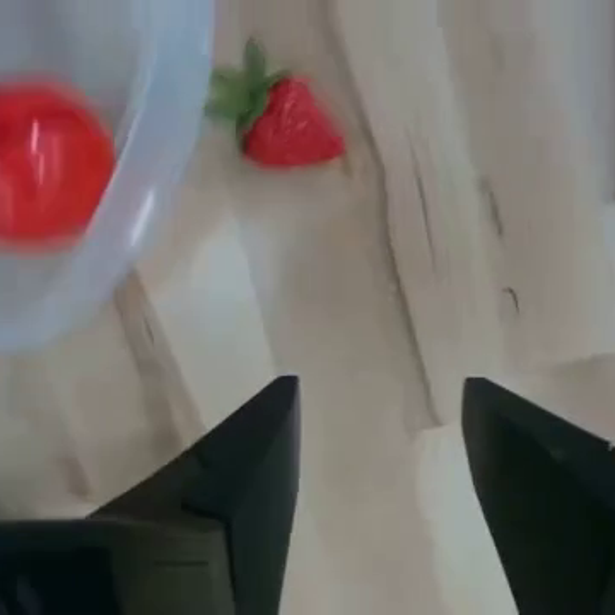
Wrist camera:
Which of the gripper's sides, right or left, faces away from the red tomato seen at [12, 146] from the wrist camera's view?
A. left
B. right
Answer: B
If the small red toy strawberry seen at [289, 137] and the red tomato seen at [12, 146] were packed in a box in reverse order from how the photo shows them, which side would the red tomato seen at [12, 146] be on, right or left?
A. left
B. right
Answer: B
